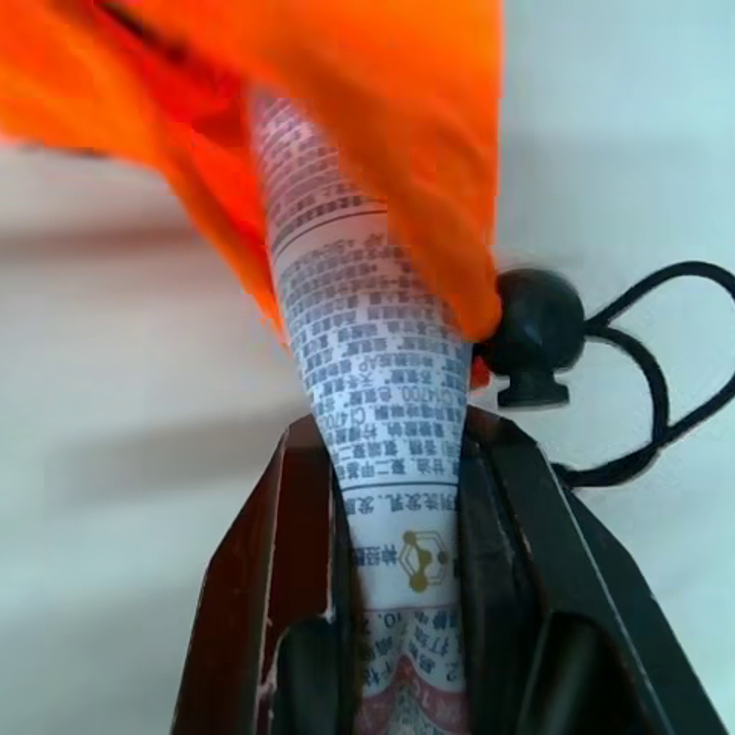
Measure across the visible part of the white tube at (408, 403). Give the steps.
Physical size ≈ 1.8 cm
Edge pixels: (317, 420), (466, 393)
Size in the image = √((466 − 317)² + (420 − 393)²) = 151 px
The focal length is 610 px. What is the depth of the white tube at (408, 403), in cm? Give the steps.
Distance = focal length × physical size ÷ size in the image = 610 × 1.8 ÷ 151 = 7.3 cm
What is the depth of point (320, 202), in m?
0.079
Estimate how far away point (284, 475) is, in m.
0.069
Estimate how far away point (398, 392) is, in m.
0.070
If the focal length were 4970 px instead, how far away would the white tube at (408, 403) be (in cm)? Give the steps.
Distance = focal length × physical size ÷ size in the image = 4970 × 1.8 ÷ 151 = 59.2 cm
